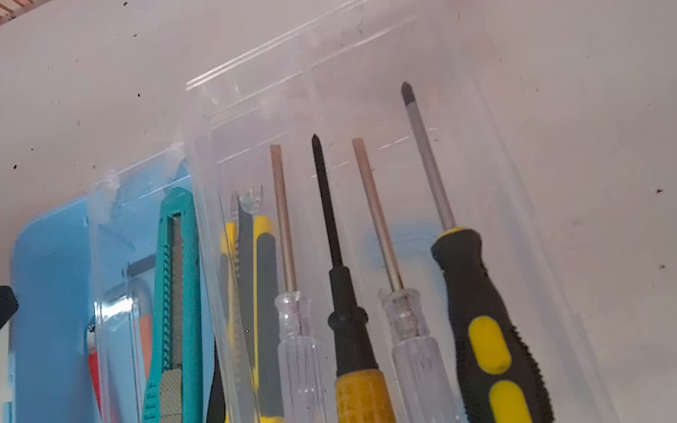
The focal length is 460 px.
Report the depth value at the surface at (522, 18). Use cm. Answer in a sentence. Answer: The surface at (522, 18) lies at roughly 35.6 cm from the camera.
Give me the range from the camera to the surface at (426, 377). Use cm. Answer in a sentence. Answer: The distance between the lens and the surface at (426, 377) is 16.3 cm.
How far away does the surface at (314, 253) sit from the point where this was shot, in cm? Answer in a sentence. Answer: The surface at (314, 253) has a depth from the camera of 21.1 cm.
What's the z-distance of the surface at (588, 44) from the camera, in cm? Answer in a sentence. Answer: The distance from the camera to the surface at (588, 44) is 33.5 cm.
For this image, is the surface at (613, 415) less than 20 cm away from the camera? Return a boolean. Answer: False
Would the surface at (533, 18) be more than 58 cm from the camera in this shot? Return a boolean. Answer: False
